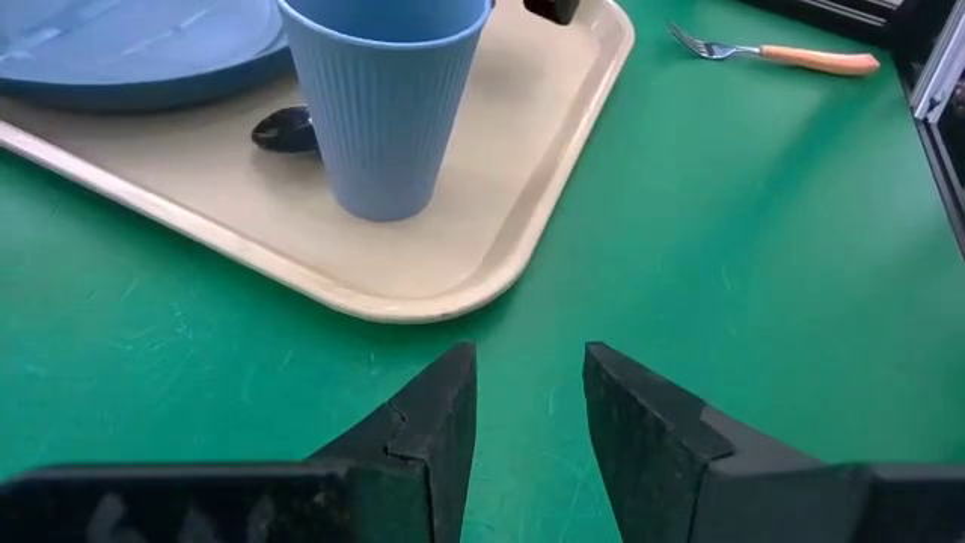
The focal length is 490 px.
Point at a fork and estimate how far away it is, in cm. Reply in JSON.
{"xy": [846, 65], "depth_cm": 42.3}
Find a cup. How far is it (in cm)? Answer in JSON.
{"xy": [383, 52], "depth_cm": 16.8}
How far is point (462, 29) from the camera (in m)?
0.204
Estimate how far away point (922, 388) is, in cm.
25.7
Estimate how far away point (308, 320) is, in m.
0.221
